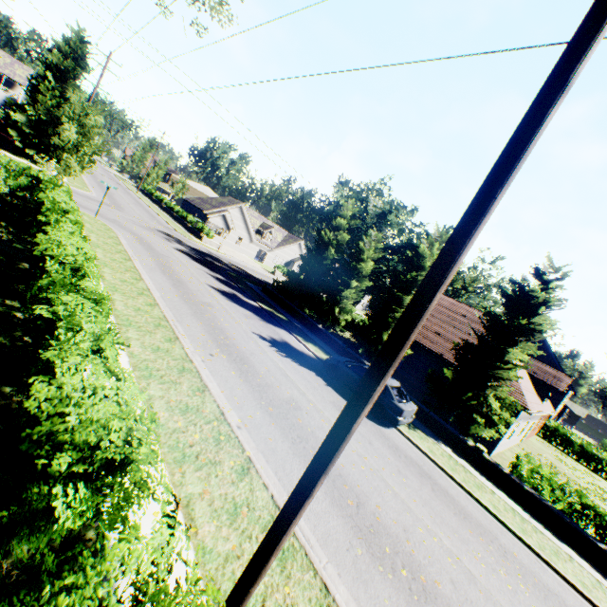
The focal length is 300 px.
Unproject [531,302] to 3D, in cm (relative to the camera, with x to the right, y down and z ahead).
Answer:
(1161, -7, 1545)

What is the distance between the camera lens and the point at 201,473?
5.75 m

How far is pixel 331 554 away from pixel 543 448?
35151mm

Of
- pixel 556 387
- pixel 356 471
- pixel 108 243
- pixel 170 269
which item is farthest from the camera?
pixel 556 387

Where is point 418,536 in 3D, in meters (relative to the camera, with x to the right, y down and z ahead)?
(2.86, 5.79, 7.54)

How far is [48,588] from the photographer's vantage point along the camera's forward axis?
2.14 metres

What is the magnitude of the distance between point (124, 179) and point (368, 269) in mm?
72531

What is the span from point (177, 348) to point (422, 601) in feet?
28.2

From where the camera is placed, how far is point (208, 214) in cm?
4678

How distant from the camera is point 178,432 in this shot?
253 inches

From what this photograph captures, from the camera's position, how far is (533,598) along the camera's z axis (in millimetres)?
7629

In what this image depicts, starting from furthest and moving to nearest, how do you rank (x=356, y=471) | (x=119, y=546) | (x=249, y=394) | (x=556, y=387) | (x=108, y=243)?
(x=556, y=387), (x=108, y=243), (x=249, y=394), (x=356, y=471), (x=119, y=546)

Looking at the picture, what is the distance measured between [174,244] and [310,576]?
27.3 metres

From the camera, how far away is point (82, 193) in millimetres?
26500

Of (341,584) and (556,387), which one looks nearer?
(341,584)

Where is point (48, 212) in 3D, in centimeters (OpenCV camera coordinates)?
(-829, -295, 988)

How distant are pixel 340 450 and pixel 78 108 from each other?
911 inches

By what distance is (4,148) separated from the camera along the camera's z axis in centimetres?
2636

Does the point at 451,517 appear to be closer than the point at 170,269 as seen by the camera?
Yes

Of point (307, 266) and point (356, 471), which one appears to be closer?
point (356, 471)

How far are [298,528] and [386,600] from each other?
6.35ft

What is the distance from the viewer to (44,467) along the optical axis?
11.0ft

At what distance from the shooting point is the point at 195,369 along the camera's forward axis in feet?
30.0
